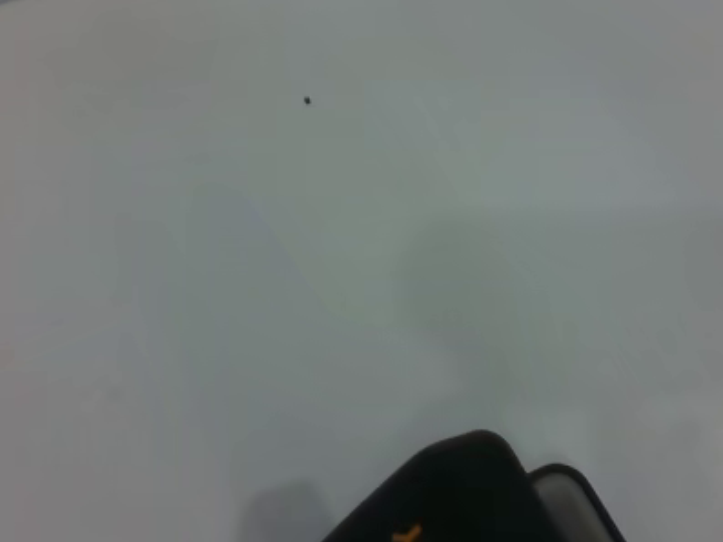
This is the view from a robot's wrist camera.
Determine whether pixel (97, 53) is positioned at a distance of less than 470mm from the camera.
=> Yes.
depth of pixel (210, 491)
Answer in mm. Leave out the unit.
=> 263
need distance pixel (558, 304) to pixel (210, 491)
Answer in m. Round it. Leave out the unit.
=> 0.11
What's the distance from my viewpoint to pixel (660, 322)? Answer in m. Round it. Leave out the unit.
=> 0.30
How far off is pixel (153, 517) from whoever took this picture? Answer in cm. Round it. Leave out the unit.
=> 26
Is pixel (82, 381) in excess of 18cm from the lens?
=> Yes.
